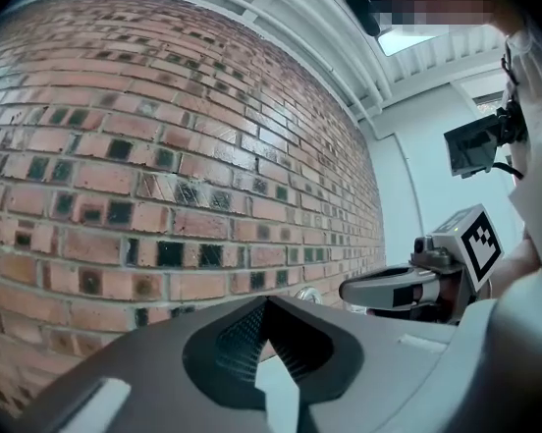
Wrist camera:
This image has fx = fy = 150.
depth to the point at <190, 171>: 11.0 inches
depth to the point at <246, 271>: 12.7 inches
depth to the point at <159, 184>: 9.3 inches
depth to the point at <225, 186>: 12.8 inches
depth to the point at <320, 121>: 29.5 inches
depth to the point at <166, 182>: 9.6 inches
